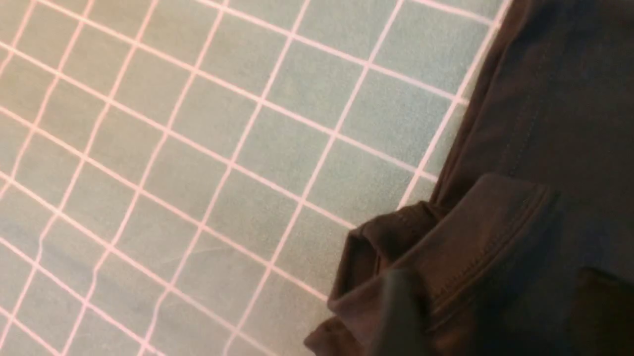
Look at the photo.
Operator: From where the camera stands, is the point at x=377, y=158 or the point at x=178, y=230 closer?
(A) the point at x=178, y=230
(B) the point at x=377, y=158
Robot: (B)
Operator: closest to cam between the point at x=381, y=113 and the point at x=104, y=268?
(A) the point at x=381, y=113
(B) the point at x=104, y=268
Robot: (A)
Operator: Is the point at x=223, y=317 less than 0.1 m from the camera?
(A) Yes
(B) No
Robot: (B)
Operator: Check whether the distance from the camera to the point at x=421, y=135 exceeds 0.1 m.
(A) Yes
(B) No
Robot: (A)
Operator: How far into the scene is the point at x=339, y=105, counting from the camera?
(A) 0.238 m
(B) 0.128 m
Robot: (A)
